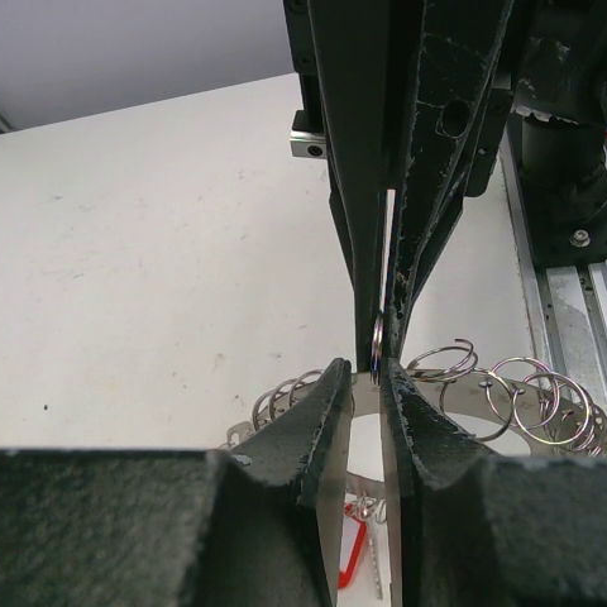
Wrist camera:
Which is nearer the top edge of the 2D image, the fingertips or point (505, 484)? the fingertips
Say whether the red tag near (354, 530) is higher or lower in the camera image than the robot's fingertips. lower
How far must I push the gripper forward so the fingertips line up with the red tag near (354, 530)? about 5 millimetres
